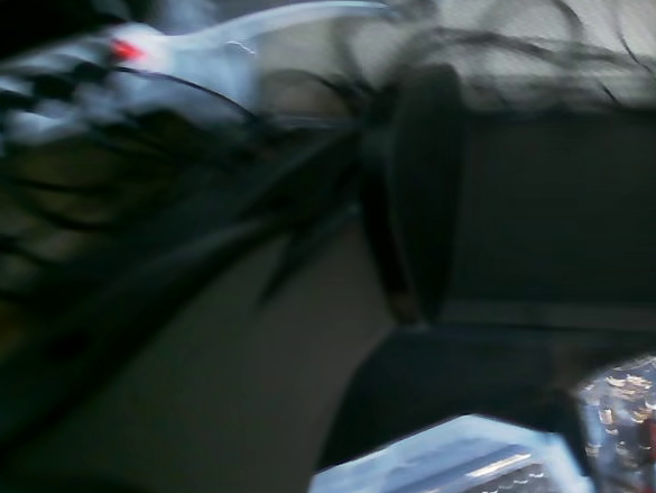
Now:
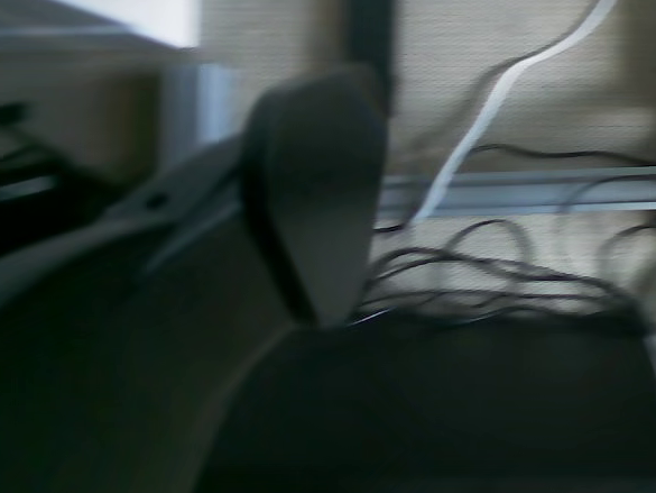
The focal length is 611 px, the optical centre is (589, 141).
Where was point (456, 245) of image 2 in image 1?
[487, 22]
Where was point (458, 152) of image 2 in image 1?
out of view
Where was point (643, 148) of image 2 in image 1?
out of view
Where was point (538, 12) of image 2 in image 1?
out of view
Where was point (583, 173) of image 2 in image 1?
out of view
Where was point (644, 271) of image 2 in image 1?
out of view
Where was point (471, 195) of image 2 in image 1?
out of view
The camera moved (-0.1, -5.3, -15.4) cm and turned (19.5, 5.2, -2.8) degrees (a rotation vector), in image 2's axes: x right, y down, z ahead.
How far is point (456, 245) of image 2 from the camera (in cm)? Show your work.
Same point in image 1: (487, 22)
Lens distortion: small
Corrected for the turn = (487, 22) rotated by (-19.5, -5.2, 2.8) degrees = (431, 226)
Parallax in x = 431 - 456 = -25 px
Pixels from centre = 431 - 589 = -158 px
Depth = (focal length · move right - pixels from centre · move ahead) / parallax = (611 · (-0.1) - (-158) · (-15.4)) / (-25) = (-61.1 - 2433.2) / (-25) = -2494.3 / (-25) = 99.8 cm
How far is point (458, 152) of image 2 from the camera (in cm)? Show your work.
Same point in image 1: out of view, so can't triangulate
Depth ≈ 98.4 cm
